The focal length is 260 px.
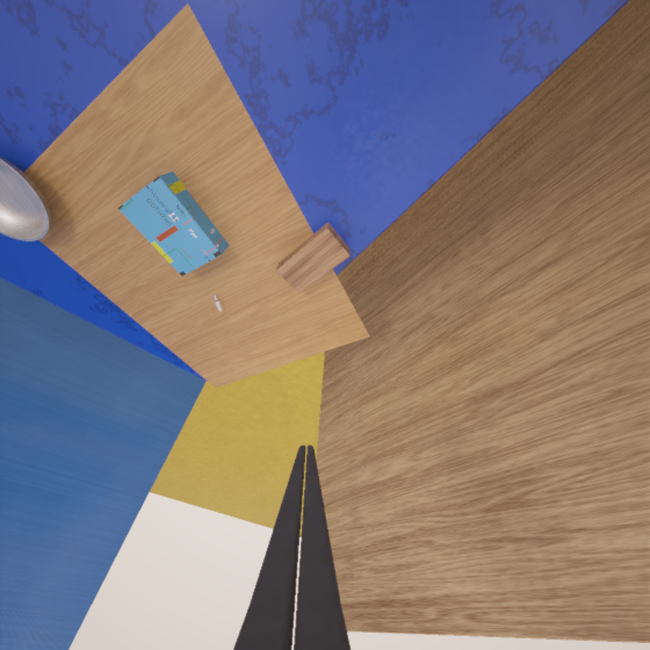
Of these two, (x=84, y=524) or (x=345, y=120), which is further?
(x=84, y=524)

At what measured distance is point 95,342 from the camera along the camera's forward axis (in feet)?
2.17

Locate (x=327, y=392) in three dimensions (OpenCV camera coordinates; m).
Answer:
(0.009, 0.207, 0.801)

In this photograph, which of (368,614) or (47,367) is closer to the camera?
(368,614)

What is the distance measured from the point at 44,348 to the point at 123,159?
21.13 inches

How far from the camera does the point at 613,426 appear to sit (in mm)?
304

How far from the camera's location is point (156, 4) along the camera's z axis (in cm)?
23.4

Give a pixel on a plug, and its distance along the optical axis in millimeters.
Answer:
[217, 302], 427 millimeters

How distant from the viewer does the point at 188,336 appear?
49.0cm

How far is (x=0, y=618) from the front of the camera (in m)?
0.38

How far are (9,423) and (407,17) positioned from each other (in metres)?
0.84

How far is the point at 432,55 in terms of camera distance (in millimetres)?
245

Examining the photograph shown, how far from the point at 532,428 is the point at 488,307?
0.821ft

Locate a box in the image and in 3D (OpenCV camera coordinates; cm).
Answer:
(174,224), at (-18.7, -12.5, 32.6)

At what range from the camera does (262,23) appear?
0.24 meters

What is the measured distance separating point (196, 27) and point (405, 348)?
613 mm

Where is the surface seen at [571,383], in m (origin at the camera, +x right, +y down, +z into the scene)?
(0.335, 0.080, 0.356)

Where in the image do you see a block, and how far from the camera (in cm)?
(313, 258), 35.2 cm

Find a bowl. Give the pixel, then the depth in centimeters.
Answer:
(21,206), 35.0 centimeters

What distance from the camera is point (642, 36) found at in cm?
62.7

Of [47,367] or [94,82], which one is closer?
[94,82]
